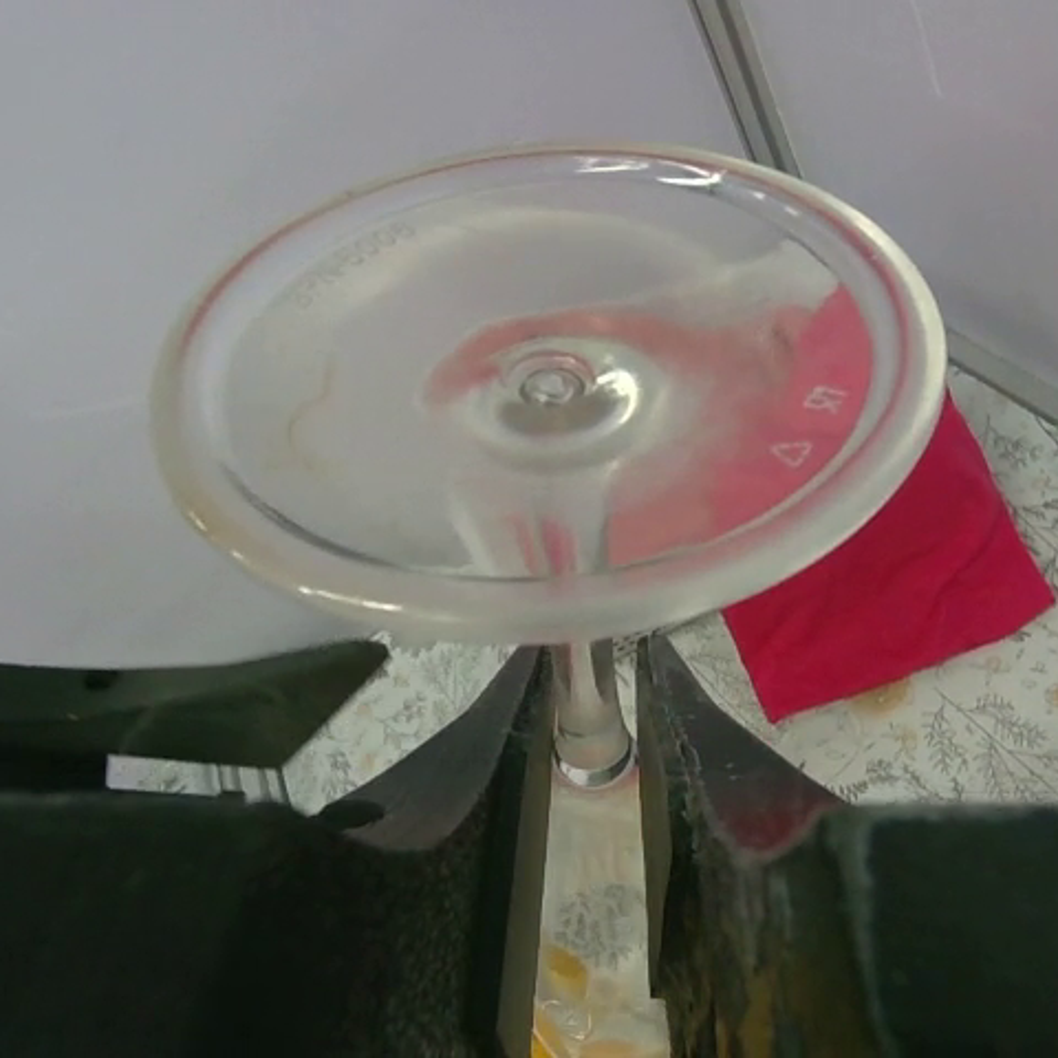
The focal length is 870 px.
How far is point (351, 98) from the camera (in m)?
0.630
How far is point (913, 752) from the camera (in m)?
0.565
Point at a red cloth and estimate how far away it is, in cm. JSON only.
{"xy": [935, 583], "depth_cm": 58.8}
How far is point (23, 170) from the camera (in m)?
0.569
